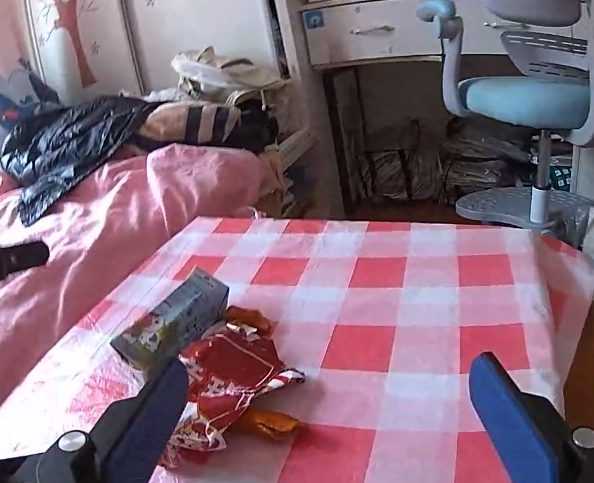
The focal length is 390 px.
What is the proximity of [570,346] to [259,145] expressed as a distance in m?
0.824

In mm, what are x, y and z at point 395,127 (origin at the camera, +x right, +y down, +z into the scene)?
(421, -495, 1607)

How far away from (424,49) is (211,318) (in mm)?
1013

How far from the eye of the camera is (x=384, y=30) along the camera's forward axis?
3.343 feet

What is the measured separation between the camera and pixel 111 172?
0.726 meters

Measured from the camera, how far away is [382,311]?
356mm

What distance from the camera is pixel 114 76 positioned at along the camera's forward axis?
4.419ft

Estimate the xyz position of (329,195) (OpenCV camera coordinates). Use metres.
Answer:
(0.114, -0.164, 1.399)

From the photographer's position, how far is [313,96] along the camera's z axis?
1.207 m

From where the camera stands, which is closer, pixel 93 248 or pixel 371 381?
pixel 371 381

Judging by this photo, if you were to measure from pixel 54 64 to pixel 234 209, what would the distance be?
1.423 meters

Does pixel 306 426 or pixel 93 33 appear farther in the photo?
pixel 93 33

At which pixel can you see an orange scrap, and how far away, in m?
(268, 421), 0.251 m

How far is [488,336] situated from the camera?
0.292 m

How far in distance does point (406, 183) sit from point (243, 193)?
0.881 metres

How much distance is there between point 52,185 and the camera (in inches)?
28.02

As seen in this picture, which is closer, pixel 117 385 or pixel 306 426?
pixel 306 426

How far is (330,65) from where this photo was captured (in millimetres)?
1149
